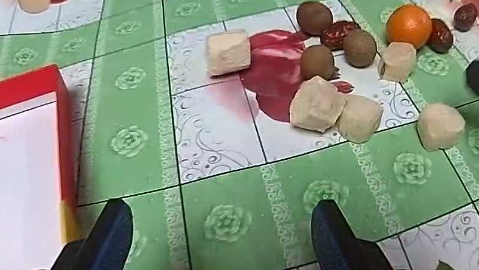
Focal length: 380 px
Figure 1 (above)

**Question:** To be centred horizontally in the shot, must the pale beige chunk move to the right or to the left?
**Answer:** Left.

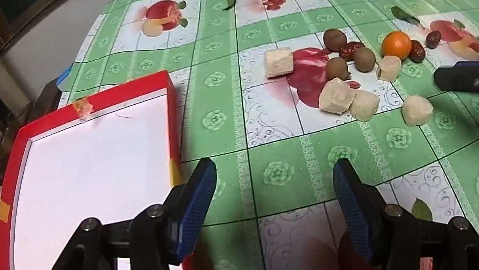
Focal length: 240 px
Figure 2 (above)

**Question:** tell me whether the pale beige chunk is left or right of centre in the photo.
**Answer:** Right.

